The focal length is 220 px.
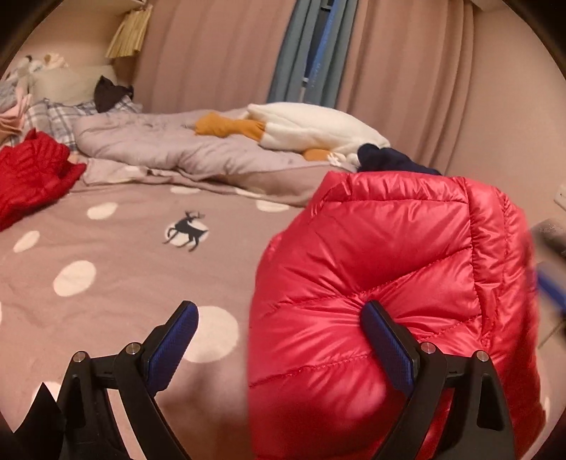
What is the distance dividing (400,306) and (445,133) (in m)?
1.479

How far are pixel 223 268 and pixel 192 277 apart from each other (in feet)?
0.136

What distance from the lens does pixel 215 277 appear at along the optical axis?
251mm

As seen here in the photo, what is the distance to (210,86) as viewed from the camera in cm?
98.5

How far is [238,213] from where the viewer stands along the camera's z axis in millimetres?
380

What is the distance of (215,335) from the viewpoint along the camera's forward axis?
7.44 inches

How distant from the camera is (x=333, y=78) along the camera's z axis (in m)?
0.899

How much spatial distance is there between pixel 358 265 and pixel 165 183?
1.473ft

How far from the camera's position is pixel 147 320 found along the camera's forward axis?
0.581ft

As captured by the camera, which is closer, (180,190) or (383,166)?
(180,190)

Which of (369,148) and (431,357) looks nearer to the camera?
(431,357)

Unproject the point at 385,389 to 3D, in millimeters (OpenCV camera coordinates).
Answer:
(45, 65, 72)

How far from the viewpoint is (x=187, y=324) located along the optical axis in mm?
96

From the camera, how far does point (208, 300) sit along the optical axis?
221mm

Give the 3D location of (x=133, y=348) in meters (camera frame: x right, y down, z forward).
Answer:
(-0.060, 0.043, 0.065)

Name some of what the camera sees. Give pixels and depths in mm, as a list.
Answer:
- polka-dot bedspread (106, 248): 232 mm
- grey duvet (170, 145): 503 mm
- shiny red puffer jacket (396, 283): 117 mm

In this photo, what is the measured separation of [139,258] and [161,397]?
0.179 metres

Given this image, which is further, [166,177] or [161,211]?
[166,177]
